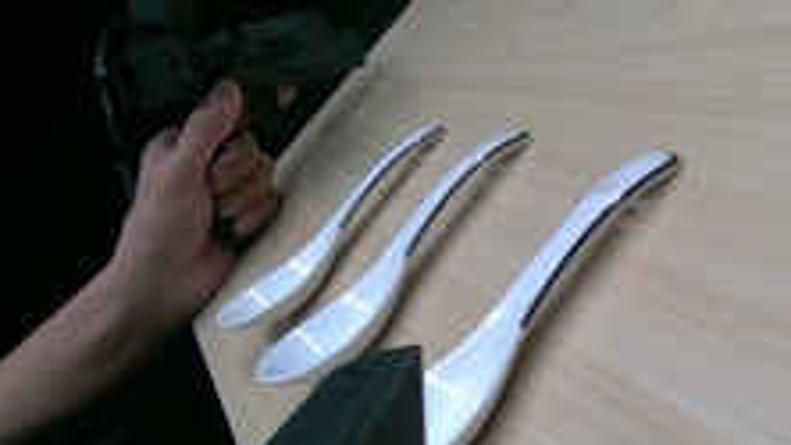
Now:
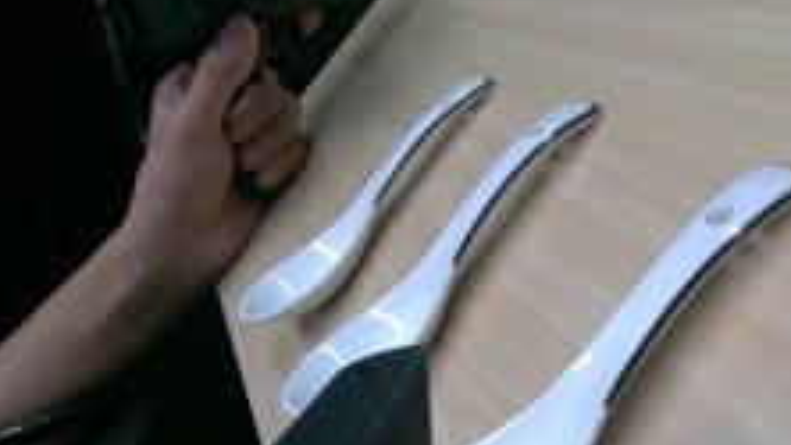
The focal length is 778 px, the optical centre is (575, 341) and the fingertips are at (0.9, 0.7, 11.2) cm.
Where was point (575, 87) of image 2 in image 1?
[508, 122]
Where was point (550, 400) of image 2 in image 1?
[476, 340]
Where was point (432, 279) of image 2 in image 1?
[388, 271]
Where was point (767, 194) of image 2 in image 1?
[643, 169]
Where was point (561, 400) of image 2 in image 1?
[485, 339]
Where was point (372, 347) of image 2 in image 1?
[341, 331]
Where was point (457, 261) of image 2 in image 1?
[410, 255]
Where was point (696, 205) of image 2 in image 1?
[592, 187]
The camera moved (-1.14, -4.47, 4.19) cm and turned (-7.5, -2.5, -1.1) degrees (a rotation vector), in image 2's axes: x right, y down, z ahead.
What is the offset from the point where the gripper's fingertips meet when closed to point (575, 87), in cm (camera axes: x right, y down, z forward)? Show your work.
Match in image 1: (508, 122)
Lens distortion: small
Without the rotation = (508, 122) rotated by (7.5, 2.5, 1.1) degrees = (545, 7)
Shift in y = 7 - 87 = -80 px
Pixels from centre = 7 - 341 = -334 px
Depth = (focal length * move down - pixels from centre * move ahead) / shift = (778 * (-4.47) - (-334) * 4.19) / (-80) = (-3477.66 - (-1399.46)) / (-80) = -2078.2 / (-80) = 26.0 cm
Right of the camera = (x - centre x) * depth / focal length = (575 - 575) * 26.0 / 778 = 0.0 cm
Down from the camera = (y - centre y) * depth / focal length = (87 - 341) * 26.0 / 778 = -8.5 cm
From the fingertips = (right, down, depth) - fingertips = (0.0, -8.5, 26.0) - (0.9, 0.7, 11.2) = (-0.9, -9.2, 14.8) cm
Between the fingers? no
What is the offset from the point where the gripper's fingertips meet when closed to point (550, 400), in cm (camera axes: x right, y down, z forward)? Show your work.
Match in image 1: (476, 340)
Lens distortion: small
Without the rotation = (476, 340) rotated by (7.5, 2.5, 1.1) degrees = (511, 236)
Shift in y = 236 - 400 = -164 px
Pixels from centre = 236 - 341 = -105 px
Depth = (focal length * move down - pixels from centre * move ahead) / shift = (778 * (-4.47) - (-105) * 4.19) / (-164) = (-3477.66 - (-439.95)) / (-164) = -3037.71 / (-164) = 18.5 cm
Right of the camera = (x - centre x) * depth / focal length = (550 - 575) * 18.5 / 778 = -0.6 cm
Down from the camera = (y - centre y) * depth / focal length = (400 - 341) * 18.5 / 778 = 1.4 cm
From the fingertips = (right, down, depth) - fingertips = (-0.6, 1.4, 18.5) - (0.9, 0.7, 11.2) = (-1.5, 0.7, 7.3) cm
Between the fingers? no
